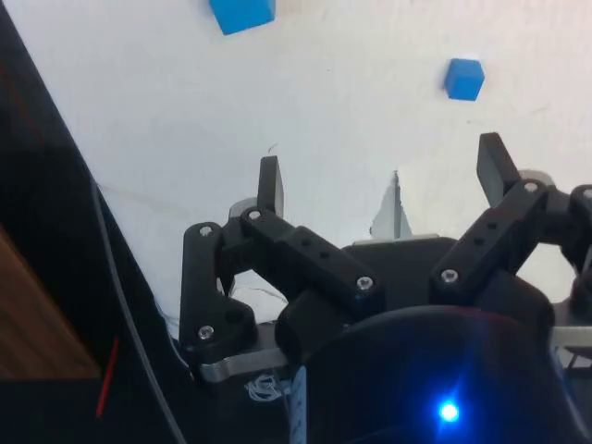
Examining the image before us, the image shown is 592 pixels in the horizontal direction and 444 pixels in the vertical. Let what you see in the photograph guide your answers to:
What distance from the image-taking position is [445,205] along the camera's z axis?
2.420 feet

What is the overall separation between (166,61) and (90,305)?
93.4 centimetres

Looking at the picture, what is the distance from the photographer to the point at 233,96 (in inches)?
24.76

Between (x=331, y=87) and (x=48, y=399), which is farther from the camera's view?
(x=48, y=399)

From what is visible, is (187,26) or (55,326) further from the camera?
(55,326)

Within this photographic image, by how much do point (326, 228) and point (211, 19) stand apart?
12.70 inches

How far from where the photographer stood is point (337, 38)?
57.2 cm

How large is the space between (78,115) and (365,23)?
344mm

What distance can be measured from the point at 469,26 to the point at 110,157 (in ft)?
1.449

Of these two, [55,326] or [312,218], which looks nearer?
[312,218]

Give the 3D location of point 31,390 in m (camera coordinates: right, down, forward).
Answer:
(-0.562, 0.336, 1.199)

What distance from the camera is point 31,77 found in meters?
1.268

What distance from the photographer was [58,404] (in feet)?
3.886

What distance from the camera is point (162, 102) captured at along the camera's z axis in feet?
2.099

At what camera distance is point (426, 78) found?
23.68 inches

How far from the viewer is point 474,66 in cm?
56.7

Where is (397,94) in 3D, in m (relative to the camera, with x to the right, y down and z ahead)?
(0.109, -0.150, 0.618)

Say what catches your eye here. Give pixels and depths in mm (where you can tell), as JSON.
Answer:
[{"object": "small blue cube", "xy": [464, 79], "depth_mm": 559}, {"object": "big blue cube", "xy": [242, 14]}]
